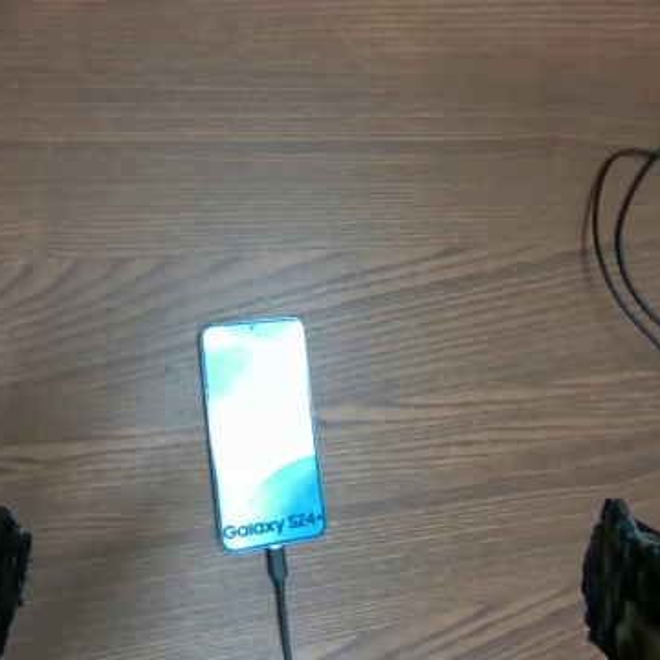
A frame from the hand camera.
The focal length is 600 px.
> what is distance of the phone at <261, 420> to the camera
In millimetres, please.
It's 424 millimetres away.
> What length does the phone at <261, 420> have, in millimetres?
158 millimetres end to end.
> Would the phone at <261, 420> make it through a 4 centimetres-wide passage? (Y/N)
N
